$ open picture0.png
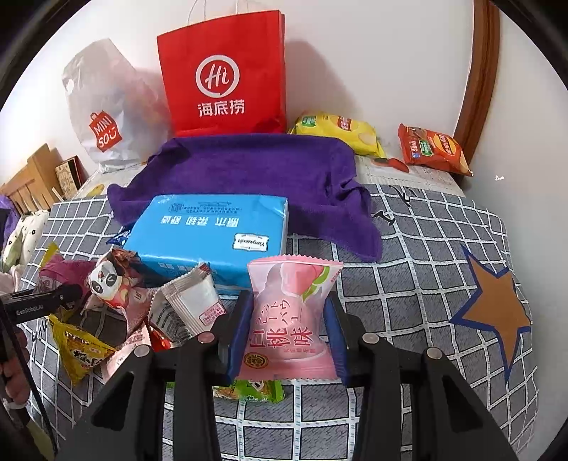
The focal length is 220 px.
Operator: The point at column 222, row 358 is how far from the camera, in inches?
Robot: 2.7in from the camera.
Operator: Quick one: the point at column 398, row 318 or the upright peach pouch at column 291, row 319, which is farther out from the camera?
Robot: Farther: the point at column 398, row 318
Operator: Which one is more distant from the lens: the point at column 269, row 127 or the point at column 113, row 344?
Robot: Looks like the point at column 269, row 127.
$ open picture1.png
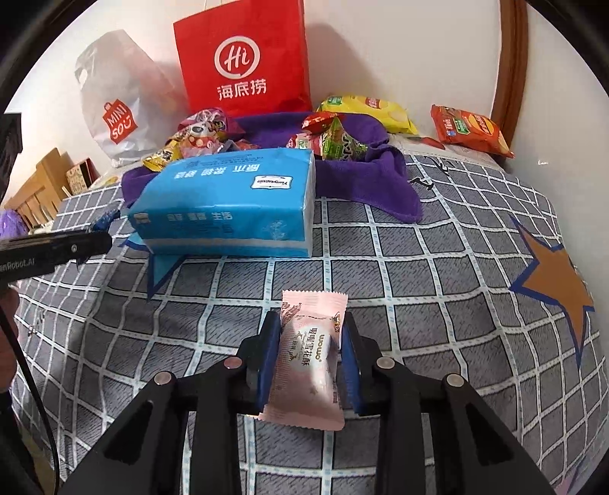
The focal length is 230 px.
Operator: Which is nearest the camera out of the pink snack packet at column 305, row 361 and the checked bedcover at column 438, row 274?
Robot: The pink snack packet is nearer the lens.
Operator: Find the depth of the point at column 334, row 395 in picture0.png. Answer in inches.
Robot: That's 5.5in.
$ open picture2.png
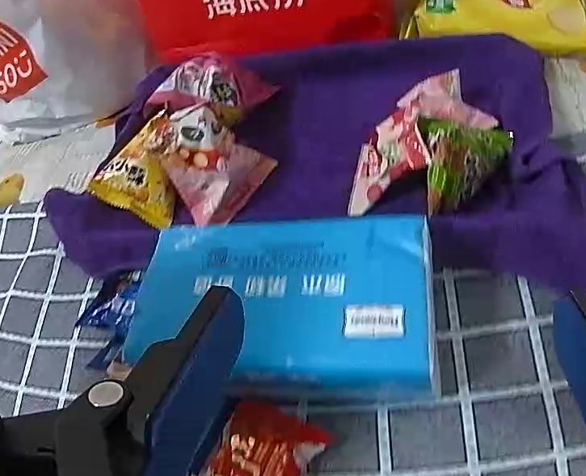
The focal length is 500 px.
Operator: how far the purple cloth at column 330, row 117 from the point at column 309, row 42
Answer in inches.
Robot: Estimated: 3.0in.
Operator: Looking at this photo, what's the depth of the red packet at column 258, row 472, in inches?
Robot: 8.7in, roughly.
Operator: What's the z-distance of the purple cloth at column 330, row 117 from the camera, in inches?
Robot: 15.6in, roughly.
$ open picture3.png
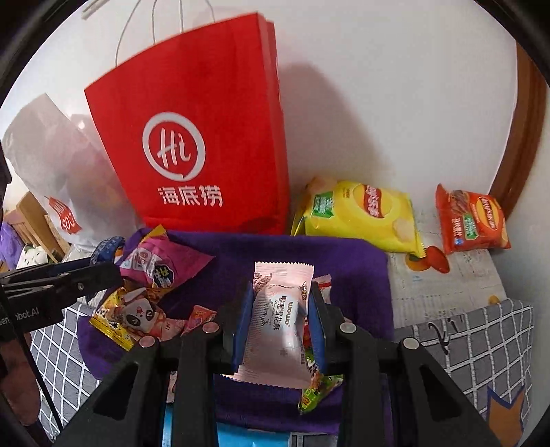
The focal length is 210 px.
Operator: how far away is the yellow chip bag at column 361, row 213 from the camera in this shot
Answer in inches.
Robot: It's roughly 10.4in from the lens.
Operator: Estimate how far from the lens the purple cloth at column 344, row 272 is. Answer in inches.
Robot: Close to 9.1in.
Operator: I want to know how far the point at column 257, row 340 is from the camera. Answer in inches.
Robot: The depth is 3.9in.
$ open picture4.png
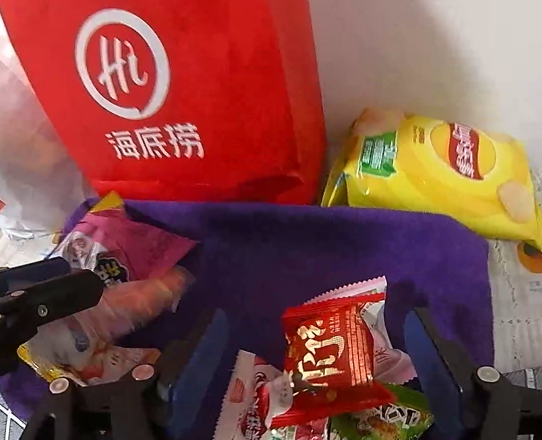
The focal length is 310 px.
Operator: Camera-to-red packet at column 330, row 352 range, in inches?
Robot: Somewhere near 4.9in.
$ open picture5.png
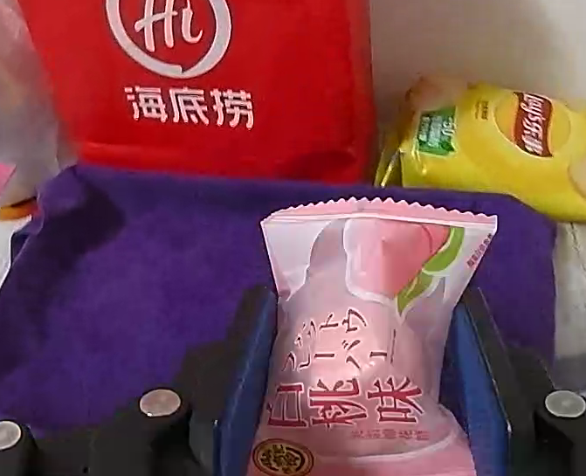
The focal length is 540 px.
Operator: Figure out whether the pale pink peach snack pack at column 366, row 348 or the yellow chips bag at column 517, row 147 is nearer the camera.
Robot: The pale pink peach snack pack is in front.
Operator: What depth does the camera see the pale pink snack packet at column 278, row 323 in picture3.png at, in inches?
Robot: I'd say 3.9in.
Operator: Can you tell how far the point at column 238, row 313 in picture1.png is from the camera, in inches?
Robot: 6.1in.
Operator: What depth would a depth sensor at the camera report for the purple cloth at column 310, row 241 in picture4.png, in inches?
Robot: Maybe 8.6in.
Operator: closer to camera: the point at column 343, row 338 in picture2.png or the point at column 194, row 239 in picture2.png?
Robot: Closer: the point at column 343, row 338 in picture2.png
